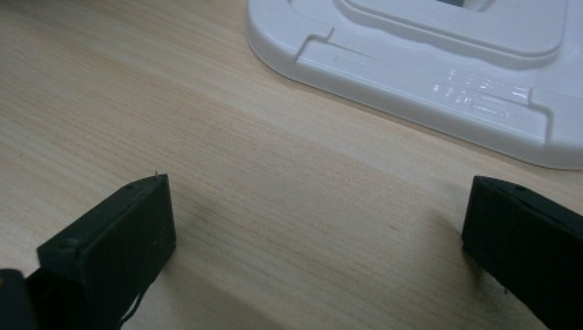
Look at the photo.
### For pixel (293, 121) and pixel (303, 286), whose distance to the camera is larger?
Pixel (293, 121).

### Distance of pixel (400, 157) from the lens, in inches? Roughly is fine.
Roughly 4 inches.

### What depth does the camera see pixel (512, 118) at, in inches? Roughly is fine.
Roughly 4 inches.

